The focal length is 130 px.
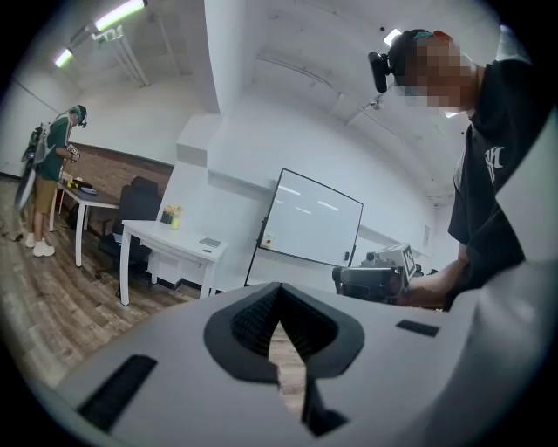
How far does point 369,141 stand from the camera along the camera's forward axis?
77.54 inches

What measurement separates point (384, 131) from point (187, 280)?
381.2 centimetres

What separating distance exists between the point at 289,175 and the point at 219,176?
869 millimetres

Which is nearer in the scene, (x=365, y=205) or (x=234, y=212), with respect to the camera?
(x=234, y=212)

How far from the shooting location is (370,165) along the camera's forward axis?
1940 millimetres

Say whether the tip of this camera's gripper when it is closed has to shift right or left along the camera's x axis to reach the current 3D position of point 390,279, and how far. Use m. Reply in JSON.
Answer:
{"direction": "right", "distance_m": 0.179}

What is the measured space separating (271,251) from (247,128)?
5.062 ft

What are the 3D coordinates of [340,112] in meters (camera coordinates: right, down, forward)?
(0.999, -1.742, 1.649)

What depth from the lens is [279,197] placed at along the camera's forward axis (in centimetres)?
137.5

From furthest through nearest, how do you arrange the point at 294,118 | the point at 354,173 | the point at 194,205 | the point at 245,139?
the point at 354,173 > the point at 294,118 > the point at 245,139 > the point at 194,205

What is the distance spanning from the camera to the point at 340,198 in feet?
5.093

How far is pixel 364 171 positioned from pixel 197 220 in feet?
8.565

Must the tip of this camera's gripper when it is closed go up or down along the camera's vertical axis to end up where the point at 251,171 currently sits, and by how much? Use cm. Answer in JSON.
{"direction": "up", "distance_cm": 62.2}

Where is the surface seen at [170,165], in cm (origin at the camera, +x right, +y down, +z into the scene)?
(-137.9, -69.5, 132.2)

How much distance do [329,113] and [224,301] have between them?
8.607 ft

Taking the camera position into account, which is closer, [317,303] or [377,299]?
[317,303]

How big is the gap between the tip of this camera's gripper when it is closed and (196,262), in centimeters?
88.9

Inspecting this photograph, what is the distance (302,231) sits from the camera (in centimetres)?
142.4

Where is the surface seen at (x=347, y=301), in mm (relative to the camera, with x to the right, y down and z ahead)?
(43, 51, 69)

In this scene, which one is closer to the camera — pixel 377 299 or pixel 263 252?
pixel 377 299

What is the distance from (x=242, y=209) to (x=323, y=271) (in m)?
1.445

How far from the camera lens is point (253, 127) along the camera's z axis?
1489mm

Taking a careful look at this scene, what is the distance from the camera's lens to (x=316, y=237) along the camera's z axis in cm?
146.1

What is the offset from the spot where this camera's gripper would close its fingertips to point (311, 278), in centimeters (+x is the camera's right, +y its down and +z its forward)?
(46.7, 78.4, 165.1)

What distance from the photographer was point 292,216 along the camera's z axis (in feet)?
4.600

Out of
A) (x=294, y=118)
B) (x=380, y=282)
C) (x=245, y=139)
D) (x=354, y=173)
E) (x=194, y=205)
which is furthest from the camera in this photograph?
(x=354, y=173)

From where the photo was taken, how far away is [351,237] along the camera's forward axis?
1.577m
